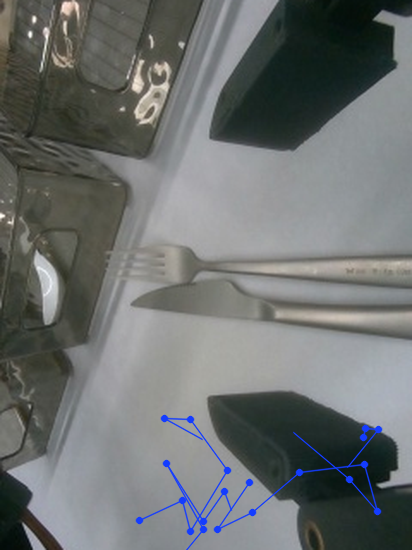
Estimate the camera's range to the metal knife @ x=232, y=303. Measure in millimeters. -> The depth at the metal knife @ x=232, y=303 is 207 millimetres.
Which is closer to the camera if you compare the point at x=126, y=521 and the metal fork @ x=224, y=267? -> Of the point at x=126, y=521 and the metal fork @ x=224, y=267, the lower depth value goes to the metal fork @ x=224, y=267.
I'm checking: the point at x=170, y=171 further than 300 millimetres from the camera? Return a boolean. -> False
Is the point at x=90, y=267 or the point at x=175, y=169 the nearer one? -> Looking at the point at x=90, y=267 and the point at x=175, y=169, what sits nearer the lens is the point at x=175, y=169.
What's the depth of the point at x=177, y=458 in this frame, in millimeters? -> The z-distance from the camera to the point at x=177, y=458 is 251 millimetres.
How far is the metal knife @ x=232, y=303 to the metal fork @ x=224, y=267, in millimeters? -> A straight line from the metal knife @ x=232, y=303 to the metal fork @ x=224, y=267 would be 21 millimetres long.
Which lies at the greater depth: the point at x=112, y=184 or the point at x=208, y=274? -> Comparing how far the point at x=112, y=184 and the point at x=208, y=274 are from the camera, the farther is the point at x=112, y=184.
